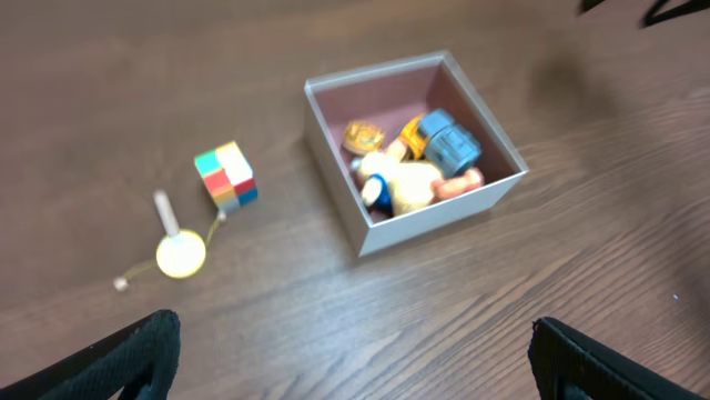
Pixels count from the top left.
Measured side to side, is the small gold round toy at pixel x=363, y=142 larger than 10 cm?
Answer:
No
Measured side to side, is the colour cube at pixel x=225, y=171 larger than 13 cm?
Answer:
No
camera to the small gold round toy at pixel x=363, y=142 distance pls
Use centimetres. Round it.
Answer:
Approx. 45 cm
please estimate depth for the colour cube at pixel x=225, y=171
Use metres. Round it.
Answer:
Approx. 0.39 m
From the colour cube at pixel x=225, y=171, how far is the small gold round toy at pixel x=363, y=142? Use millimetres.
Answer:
Approx. 165 mm
